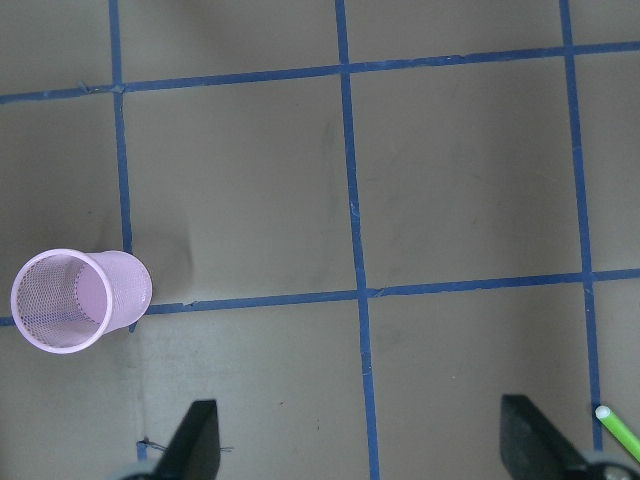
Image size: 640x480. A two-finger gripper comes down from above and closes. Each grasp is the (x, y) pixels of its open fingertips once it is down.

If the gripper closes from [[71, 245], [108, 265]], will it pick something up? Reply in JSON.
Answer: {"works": false, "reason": "finger_hits_object"}

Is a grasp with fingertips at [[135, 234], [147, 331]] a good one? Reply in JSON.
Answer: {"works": false, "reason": "slips"}

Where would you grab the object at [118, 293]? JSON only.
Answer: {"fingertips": [[98, 242], [121, 337]]}

